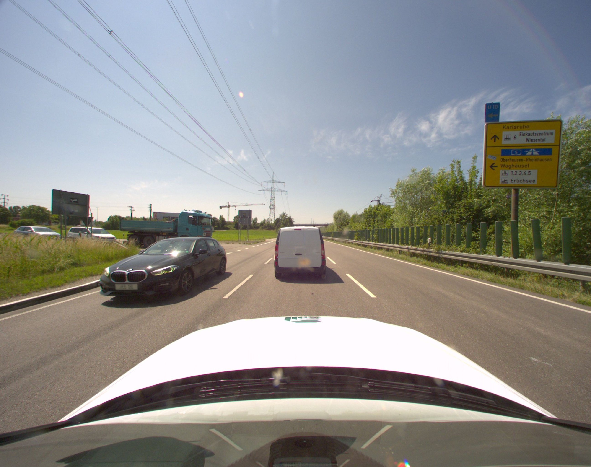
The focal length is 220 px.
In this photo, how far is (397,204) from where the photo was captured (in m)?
21.4

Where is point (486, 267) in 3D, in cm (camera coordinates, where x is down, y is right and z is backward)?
(129, 700, -826)

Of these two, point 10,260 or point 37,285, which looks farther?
point 10,260

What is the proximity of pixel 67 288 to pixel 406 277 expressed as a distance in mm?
9963

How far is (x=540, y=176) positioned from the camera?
27.3 feet

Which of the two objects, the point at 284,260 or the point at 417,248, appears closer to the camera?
the point at 284,260

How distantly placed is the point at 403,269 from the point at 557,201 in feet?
24.1

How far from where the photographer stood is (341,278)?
7.33 m

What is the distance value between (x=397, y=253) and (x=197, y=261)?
12043 mm

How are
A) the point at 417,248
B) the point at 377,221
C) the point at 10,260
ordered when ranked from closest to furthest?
the point at 10,260
the point at 417,248
the point at 377,221

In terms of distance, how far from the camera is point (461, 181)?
13177mm

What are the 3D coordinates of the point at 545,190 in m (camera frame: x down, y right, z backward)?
(-1.78, 10.56, -9.51)

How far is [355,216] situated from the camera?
144ft

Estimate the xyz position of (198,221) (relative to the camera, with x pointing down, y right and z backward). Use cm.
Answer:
(-89, -869, -1898)

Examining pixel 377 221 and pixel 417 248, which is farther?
pixel 377 221

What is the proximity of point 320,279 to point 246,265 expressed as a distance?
4.85 metres

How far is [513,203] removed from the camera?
36.8 feet

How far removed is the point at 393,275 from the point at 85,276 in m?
10.2

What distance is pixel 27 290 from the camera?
5285 millimetres

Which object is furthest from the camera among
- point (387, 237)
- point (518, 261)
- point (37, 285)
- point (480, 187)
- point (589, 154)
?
point (387, 237)

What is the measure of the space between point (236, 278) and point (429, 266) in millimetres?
8335

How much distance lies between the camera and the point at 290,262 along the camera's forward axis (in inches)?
282

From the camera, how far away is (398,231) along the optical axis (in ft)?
51.8
